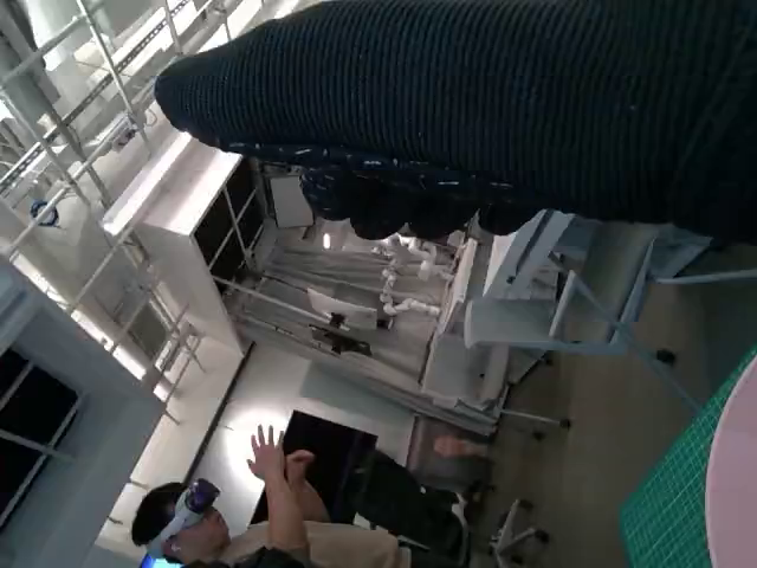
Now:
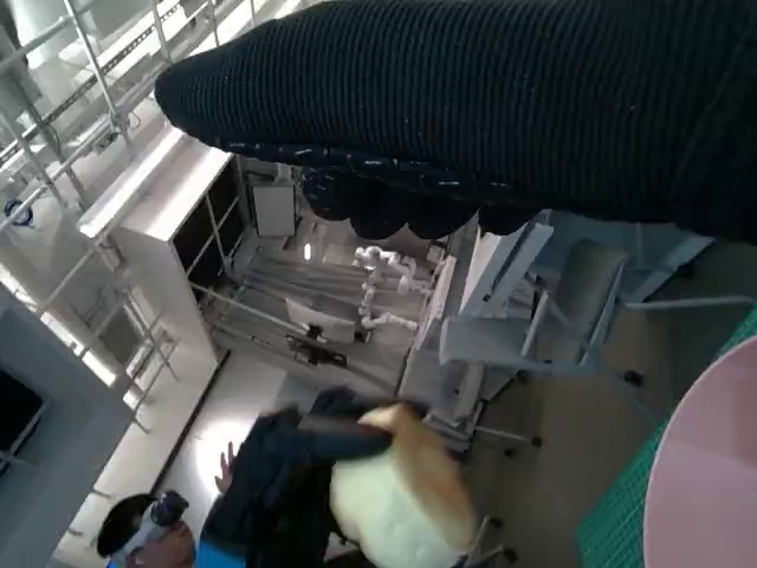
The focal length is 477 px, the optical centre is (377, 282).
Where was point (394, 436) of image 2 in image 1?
moved
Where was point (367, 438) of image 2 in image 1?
moved
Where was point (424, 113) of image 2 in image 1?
moved
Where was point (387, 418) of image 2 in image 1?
moved
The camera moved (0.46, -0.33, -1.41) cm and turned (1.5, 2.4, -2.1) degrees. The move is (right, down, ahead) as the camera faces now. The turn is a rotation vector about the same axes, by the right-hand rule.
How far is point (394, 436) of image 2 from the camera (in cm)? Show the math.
Same point in image 1: it moved, so can't triangulate
Estimated depth ~ 20.6 cm
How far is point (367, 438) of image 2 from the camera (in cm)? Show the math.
Same point in image 1: it moved, so can't triangulate
Estimated depth ~ 20.5 cm
